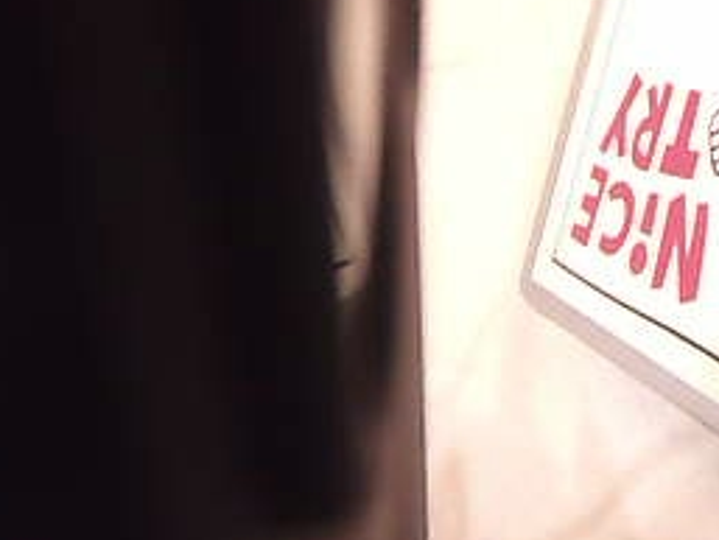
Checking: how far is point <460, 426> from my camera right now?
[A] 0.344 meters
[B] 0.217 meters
[A]
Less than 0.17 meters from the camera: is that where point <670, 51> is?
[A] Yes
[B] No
[B]
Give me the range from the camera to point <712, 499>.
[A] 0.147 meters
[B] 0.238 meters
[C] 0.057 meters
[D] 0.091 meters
[B]
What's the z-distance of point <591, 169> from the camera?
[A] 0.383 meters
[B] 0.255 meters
[B]
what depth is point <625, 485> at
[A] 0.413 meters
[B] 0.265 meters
[B]
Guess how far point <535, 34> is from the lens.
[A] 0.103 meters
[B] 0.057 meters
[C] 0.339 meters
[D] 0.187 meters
[C]
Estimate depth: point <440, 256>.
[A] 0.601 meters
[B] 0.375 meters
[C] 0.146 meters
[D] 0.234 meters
[B]
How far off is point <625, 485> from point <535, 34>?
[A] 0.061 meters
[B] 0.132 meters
[B]
